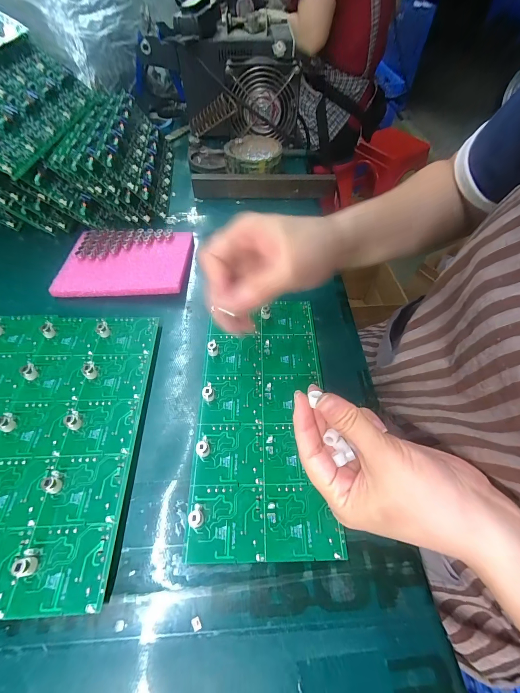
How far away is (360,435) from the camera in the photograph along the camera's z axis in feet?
0.590

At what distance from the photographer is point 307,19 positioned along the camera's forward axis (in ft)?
2.452

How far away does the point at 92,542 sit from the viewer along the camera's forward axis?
0.659ft

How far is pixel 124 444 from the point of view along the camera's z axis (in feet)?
0.783

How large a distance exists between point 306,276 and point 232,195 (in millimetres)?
290

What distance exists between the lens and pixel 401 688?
0.171m

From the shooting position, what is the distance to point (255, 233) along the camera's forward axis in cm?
21.9

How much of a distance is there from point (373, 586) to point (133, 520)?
0.550 feet

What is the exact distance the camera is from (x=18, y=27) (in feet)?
1.148

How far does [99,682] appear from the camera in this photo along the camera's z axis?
0.565 feet

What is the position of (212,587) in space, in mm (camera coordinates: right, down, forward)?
(-30, 154, 195)

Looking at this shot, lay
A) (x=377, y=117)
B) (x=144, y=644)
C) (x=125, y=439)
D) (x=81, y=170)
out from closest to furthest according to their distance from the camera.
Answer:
(x=144, y=644)
(x=125, y=439)
(x=81, y=170)
(x=377, y=117)

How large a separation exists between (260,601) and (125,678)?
0.270 ft

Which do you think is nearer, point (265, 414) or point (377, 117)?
point (265, 414)

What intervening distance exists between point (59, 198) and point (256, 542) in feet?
1.368

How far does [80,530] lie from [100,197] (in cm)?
36.4

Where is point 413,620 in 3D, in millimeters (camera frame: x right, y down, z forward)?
(95, 170, 188)

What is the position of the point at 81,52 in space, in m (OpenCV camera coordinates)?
(-0.276, -0.455, 0.455)

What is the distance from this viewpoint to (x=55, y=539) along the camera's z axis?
20.2 centimetres

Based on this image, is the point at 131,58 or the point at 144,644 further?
the point at 131,58

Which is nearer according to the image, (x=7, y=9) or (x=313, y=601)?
(x=313, y=601)

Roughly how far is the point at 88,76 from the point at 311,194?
387 mm

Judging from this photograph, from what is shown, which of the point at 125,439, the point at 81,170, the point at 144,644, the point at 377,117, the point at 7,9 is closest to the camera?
the point at 144,644
